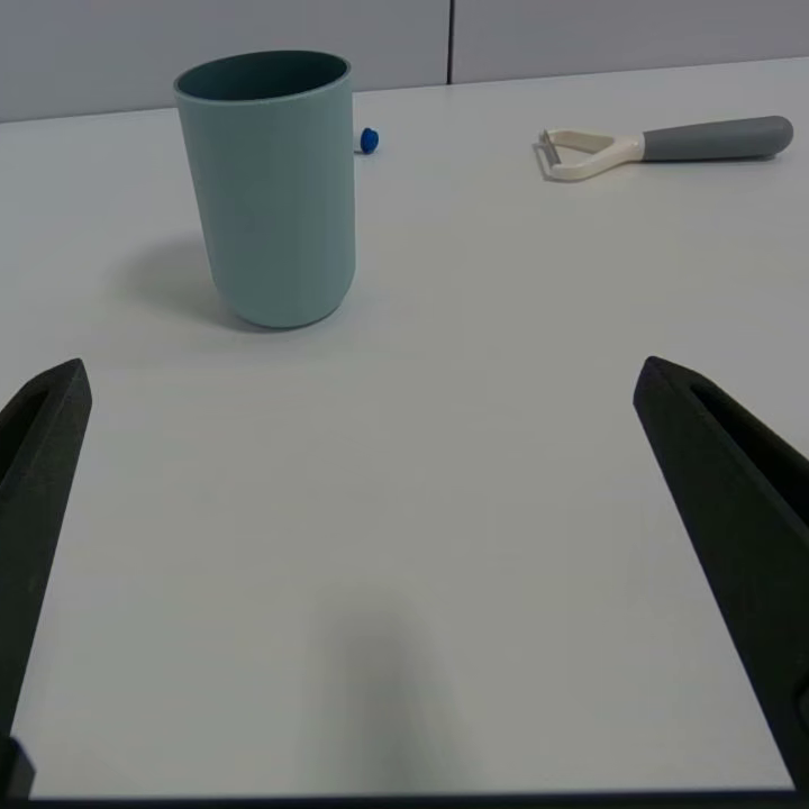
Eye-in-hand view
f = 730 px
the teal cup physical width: 6.7 centimetres
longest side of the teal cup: 12.2 centimetres
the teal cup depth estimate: 28.5 centimetres
